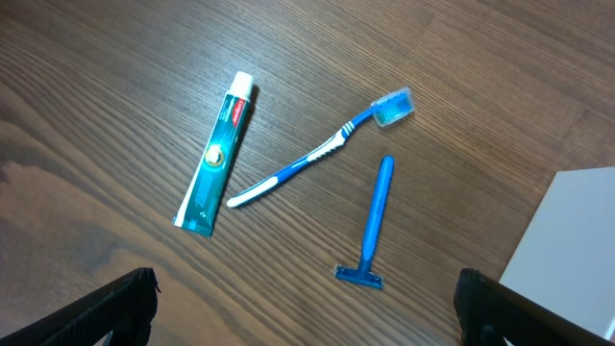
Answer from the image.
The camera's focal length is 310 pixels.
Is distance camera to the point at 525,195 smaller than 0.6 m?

yes

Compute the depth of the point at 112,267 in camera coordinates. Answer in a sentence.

The point at 112,267 has a depth from the camera of 0.273 m.

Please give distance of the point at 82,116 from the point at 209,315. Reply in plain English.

Straight-line distance, the point at 82,116 to the point at 209,315: 0.214 m.

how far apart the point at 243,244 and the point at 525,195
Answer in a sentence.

A string stretched from the point at 243,244 to the point at 525,195 would measure 0.257 m.

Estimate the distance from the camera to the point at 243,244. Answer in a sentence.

From where the picture was taken, the point at 243,244 is about 0.275 m away.

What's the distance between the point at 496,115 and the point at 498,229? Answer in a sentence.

Measured point to point, the point at 496,115 and the point at 498,229 are 0.103 m apart.

